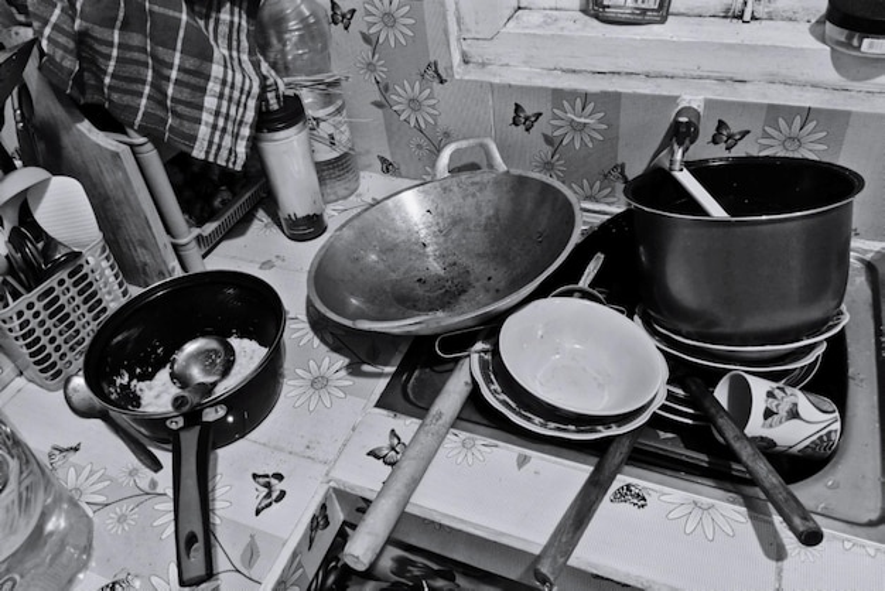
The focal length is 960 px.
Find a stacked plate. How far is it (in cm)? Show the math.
Pixel: (571, 371)
Edges: (471, 358), (666, 382)
Span in the image = √((666 − 471)² + (382 − 358)²) = 196 px
True span ≈ 20.2 cm
Depth = focal length × true span / span in the image = 960 × 20.2 / 196 = 98.9 cm
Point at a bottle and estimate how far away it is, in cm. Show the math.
Pixel: (291, 168)
Edges: (286, 95), (306, 239)
Span in the image = √((306 − 286)² + (239 − 95)²) = 145 px
True span ≈ 17.9 cm
Depth = focal length × true span / span in the image = 960 × 17.9 / 145 = 118.5 cm
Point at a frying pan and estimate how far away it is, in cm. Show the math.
Pixel: (440, 283)
Edges: (347, 559), (495, 147)
Span in the image = √((495 − 347)² + (559 − 147)²) = 438 px
True span ≈ 50.5 cm
Depth = focal length × true span / span in the image = 960 × 50.5 / 438 = 110.7 cm
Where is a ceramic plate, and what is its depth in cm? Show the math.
Pixel: (758, 348)
Edges: (648, 328), (846, 323)
Span in the image = √((846 − 648)² + (328 − 323)²) = 198 px
True span ≈ 19.6 cm
Depth = focal length × true span / span in the image = 960 × 19.6 / 198 = 95.0 cm
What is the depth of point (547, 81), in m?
1.169
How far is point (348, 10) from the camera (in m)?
1.200
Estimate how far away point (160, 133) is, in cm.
103.8
